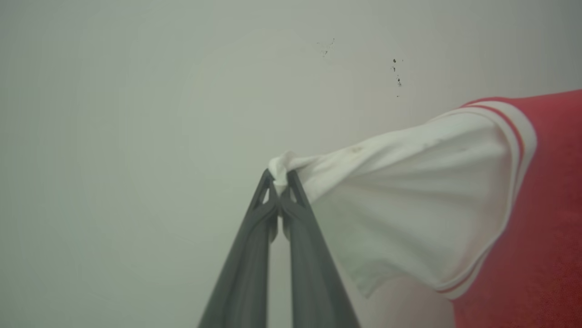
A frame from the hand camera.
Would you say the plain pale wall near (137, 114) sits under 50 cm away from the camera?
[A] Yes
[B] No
[A]
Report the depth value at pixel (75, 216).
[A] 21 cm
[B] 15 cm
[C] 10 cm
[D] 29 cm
[D]
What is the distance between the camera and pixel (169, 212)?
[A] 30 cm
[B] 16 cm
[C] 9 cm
[A]
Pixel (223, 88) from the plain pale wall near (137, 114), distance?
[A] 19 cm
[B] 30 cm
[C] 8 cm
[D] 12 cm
[D]
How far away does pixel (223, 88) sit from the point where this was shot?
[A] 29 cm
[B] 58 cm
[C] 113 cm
[A]
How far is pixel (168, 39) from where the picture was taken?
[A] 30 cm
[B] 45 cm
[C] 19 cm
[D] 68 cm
[A]
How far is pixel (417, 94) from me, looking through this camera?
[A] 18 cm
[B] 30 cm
[B]
